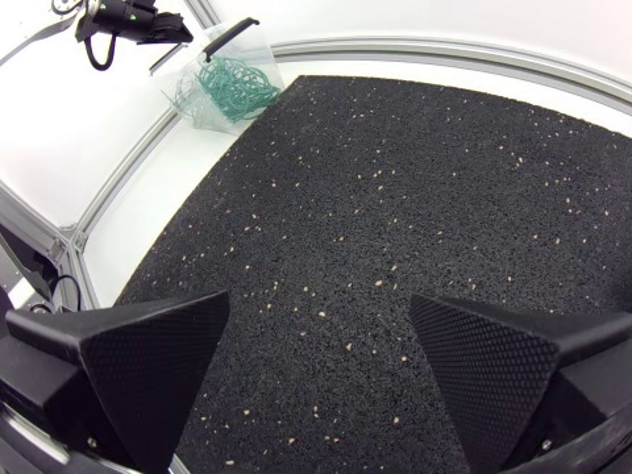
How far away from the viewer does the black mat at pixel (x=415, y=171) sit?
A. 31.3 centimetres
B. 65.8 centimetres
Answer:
A
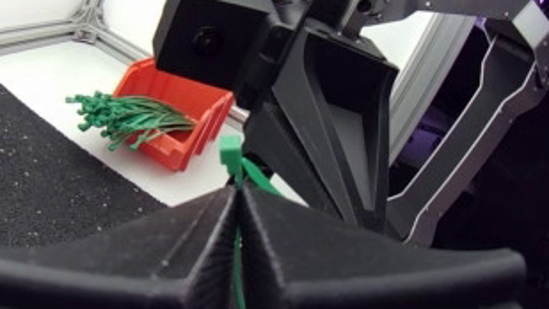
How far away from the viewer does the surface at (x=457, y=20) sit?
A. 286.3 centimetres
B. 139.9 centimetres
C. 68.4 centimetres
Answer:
C
